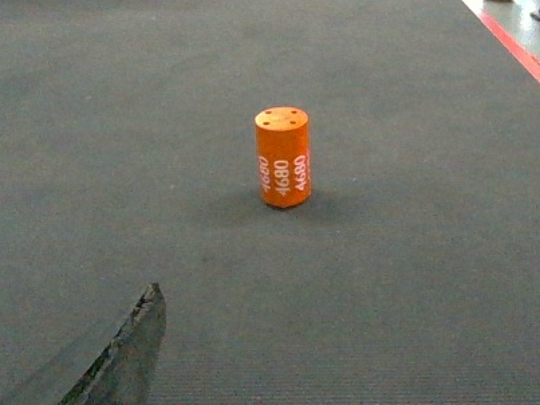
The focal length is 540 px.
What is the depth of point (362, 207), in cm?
47.0
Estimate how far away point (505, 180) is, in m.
0.51
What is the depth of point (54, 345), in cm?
33.9
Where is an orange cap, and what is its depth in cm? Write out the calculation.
Pixel: (284, 156)
Opposite edges: (281, 106), (285, 208)
Size in pixels = sqrt((285 - 281)^2 + (208 - 106)^2) = 102 px
Actual size ≈ 8.7 cm
Depth = focal length * actual size / size in pixels = 540 * 8.7 / 102 = 46.1 cm
